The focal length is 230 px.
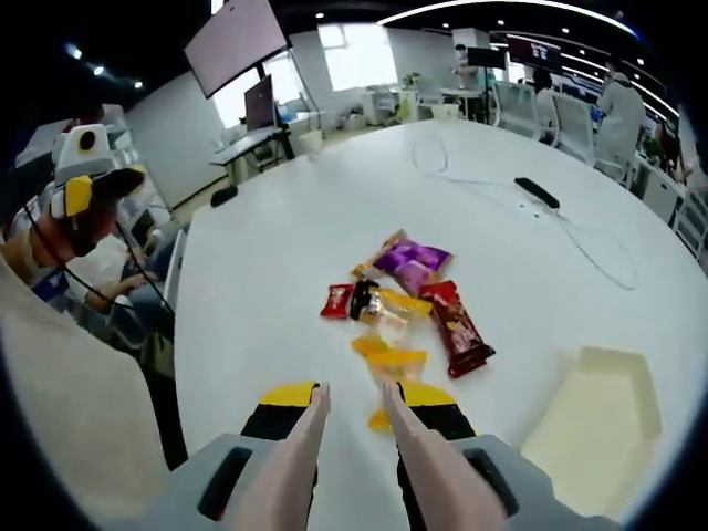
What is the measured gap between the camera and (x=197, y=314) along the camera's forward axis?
11.75 inches

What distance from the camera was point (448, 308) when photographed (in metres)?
0.203

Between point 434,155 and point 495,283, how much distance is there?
432mm

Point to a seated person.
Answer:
(102, 271)

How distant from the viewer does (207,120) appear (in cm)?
287.5

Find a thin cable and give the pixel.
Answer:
(597, 239)

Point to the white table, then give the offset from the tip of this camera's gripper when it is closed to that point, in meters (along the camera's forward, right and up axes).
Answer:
(277, 210), offset (0.336, -0.183, 0.190)

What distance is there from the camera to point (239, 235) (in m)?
0.430

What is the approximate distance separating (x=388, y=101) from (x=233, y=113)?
2885mm

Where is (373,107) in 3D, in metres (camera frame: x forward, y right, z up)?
(3.742, 0.297, 3.262)

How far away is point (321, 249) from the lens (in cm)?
34.1

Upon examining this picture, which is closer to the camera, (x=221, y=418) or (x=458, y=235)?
(x=221, y=418)

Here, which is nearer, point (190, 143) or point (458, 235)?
point (458, 235)

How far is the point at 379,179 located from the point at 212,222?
43.7 cm

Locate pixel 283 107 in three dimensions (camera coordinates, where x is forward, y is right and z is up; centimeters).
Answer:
(347.7, -141.8, 317.8)

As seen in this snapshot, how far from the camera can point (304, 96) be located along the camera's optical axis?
3.493m

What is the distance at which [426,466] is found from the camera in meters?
0.047

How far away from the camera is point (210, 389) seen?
210mm

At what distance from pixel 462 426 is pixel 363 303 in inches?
7.46

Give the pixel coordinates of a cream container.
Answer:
(597, 426)

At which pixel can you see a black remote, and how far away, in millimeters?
[537, 191], 332 millimeters

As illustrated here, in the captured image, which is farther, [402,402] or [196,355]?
[196,355]
